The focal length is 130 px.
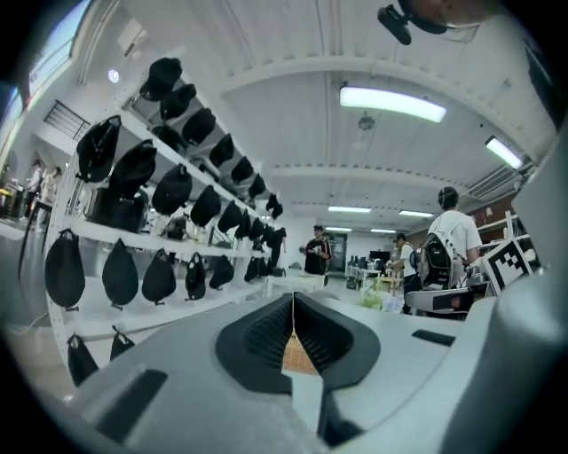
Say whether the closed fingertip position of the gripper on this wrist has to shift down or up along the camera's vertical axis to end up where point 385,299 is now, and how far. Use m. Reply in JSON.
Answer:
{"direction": "down", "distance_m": 0.184}

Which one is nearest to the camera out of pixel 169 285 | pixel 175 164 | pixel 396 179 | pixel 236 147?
pixel 169 285

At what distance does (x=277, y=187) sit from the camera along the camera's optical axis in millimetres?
3462

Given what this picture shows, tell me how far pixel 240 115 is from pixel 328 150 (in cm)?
153.1

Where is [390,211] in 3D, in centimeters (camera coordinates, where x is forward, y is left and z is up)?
(390.8, -348.8, 54.3)

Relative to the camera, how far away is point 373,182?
270.9cm

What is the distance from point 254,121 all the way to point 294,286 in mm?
2358

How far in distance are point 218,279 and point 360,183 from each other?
328.3cm

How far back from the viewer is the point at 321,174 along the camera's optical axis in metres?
2.537

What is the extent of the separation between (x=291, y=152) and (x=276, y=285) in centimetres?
224.8

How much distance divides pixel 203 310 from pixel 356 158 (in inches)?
116.64

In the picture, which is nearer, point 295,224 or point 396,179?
point 396,179

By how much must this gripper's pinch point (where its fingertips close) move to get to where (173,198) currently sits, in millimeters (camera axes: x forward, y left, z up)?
(375, 512, 183)

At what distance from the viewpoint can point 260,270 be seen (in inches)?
59.38

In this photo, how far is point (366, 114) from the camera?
3.656 ft

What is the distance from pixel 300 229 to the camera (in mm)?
5297

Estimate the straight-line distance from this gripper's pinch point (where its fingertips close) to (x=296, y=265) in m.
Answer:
5.013

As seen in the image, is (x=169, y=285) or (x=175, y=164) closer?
(x=169, y=285)

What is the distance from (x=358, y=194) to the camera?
132.82 inches

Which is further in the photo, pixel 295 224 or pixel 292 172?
pixel 295 224

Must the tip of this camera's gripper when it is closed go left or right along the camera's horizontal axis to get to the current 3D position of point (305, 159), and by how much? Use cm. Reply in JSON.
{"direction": "right", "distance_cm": 35.2}

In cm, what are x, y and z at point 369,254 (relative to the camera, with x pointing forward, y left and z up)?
(488.4, -332.1, -111.5)

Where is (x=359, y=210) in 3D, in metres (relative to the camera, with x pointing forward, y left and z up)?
(3.522, -2.052, 0.477)

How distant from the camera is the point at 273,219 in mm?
1924

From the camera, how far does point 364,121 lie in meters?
1.098

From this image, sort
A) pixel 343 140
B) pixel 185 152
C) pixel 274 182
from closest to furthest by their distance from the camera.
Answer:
pixel 185 152 → pixel 343 140 → pixel 274 182

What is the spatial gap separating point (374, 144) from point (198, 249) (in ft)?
8.651
